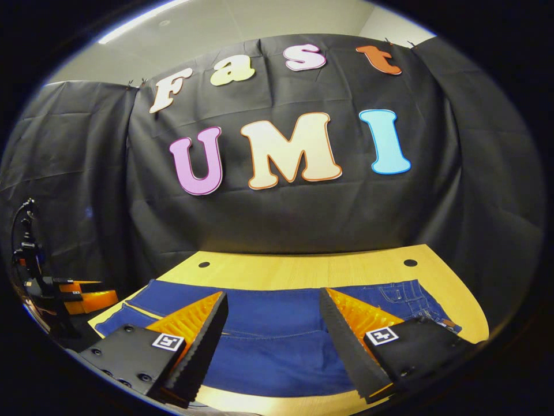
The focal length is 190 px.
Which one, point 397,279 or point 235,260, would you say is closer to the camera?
point 397,279

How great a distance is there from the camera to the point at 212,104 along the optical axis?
2.151 feet

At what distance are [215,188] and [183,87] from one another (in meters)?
0.663

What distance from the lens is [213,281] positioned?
1.933 feet

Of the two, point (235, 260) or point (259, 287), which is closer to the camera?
point (259, 287)

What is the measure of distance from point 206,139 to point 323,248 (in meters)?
0.680

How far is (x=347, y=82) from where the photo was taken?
52.2cm

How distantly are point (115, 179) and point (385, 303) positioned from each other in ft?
4.407

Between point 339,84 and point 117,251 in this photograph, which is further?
point 117,251

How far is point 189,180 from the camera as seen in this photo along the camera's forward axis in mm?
730

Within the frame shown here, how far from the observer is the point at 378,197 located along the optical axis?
23.10 inches

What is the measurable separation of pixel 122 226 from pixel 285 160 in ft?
3.278

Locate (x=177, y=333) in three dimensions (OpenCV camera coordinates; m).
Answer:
(-0.055, 0.079, 0.069)

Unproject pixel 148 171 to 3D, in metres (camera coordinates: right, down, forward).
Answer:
(-0.666, -0.218, 0.778)

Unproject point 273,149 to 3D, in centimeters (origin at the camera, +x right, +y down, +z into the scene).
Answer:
(-1.0, -23.8, 63.5)

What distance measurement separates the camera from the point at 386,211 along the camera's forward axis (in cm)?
59.0

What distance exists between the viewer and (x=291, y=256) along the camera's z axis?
707 millimetres

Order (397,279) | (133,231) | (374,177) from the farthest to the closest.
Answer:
(133,231) > (374,177) > (397,279)

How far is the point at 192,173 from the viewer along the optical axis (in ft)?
2.369

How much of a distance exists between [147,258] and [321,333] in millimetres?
1058

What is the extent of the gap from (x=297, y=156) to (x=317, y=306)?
0.534 metres

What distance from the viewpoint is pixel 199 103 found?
0.668 metres

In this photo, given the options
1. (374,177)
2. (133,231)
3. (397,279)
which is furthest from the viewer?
(133,231)
